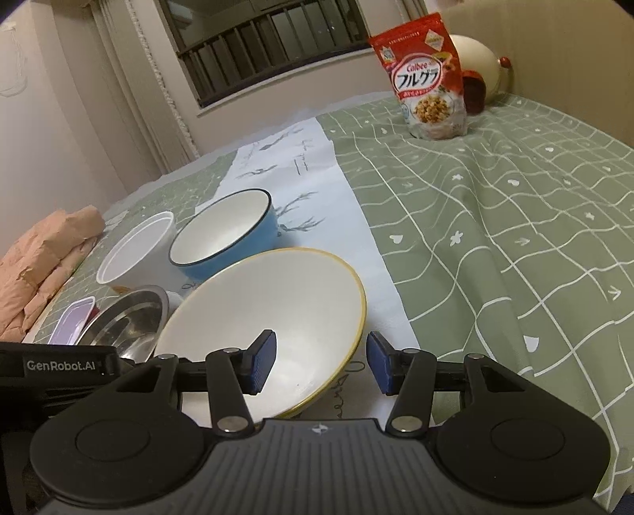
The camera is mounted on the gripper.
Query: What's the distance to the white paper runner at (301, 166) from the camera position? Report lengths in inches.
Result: about 20.9 in
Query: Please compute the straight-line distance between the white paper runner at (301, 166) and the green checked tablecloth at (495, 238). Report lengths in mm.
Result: about 387 mm
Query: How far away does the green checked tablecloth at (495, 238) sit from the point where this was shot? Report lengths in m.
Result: about 0.239 m
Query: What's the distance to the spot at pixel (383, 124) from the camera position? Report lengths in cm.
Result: about 60.3 cm
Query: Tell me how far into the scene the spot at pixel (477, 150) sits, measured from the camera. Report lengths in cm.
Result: about 38.0 cm
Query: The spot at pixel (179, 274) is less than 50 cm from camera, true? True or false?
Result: true
